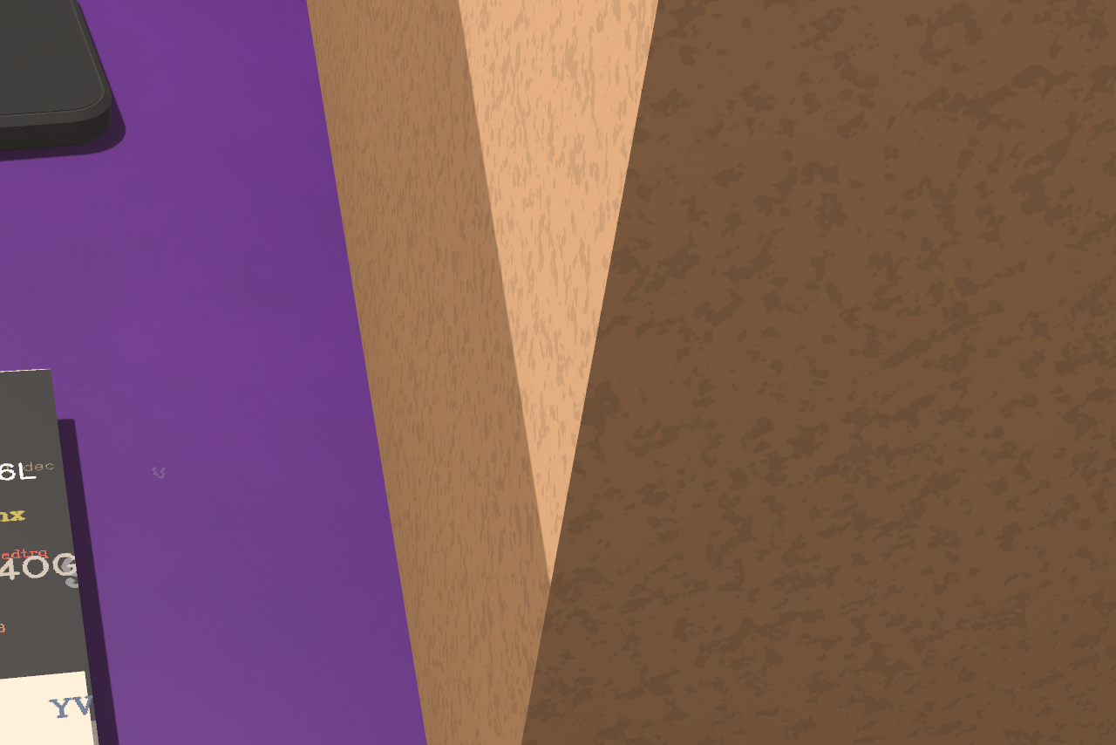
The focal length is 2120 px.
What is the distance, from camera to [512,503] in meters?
0.25

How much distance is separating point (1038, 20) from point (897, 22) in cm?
1.4

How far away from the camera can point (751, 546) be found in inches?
9.21

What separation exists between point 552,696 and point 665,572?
0.072ft

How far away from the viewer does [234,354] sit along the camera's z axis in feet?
1.26

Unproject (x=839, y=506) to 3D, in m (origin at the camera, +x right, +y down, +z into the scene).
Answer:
(0.031, 0.015, 0.232)

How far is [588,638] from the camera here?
239 millimetres

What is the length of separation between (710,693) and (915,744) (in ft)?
0.10

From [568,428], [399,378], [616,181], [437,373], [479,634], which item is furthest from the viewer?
[399,378]

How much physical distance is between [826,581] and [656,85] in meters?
0.07

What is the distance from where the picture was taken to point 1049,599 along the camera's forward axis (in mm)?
248

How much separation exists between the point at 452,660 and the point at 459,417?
34 millimetres

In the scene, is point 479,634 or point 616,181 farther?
point 479,634

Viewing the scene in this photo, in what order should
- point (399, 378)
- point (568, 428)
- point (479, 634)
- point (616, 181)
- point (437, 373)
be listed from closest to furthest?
point (616, 181)
point (568, 428)
point (479, 634)
point (437, 373)
point (399, 378)

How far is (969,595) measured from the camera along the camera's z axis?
245 mm

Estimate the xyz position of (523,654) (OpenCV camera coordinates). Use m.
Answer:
(-0.004, 0.033, 0.247)

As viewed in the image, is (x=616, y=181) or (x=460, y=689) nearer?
(x=616, y=181)

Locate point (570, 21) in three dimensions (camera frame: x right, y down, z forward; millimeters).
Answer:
(1, -37, 222)

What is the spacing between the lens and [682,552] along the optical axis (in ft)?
0.76

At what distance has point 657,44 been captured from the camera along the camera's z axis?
0.19m

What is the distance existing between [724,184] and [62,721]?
0.15 metres

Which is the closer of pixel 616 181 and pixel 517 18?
pixel 616 181

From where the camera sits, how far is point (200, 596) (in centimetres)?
33.5
